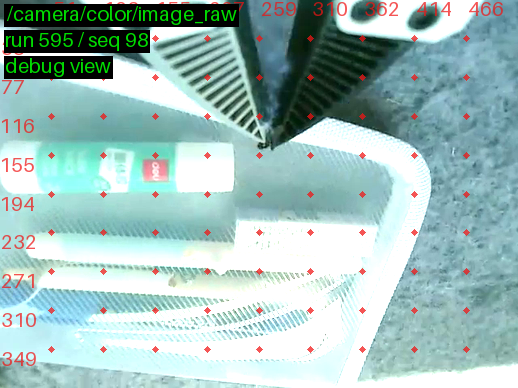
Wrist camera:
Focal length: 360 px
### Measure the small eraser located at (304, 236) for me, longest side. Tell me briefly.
2.5 in.

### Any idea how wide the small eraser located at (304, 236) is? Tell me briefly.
I'd estimate 0.8 in.

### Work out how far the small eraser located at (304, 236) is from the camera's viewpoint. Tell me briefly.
Somewhere near 6.2 in.

